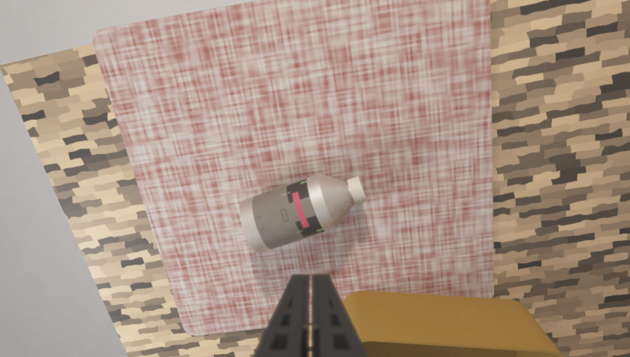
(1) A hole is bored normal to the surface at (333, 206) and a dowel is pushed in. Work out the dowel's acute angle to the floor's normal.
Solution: About 36 deg
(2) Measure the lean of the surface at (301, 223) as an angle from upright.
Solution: About 84 deg
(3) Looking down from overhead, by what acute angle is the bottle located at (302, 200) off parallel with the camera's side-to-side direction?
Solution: About 21 deg
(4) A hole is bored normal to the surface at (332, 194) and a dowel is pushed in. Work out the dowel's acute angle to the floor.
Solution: About 44 deg
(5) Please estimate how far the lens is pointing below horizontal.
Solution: About 72 deg
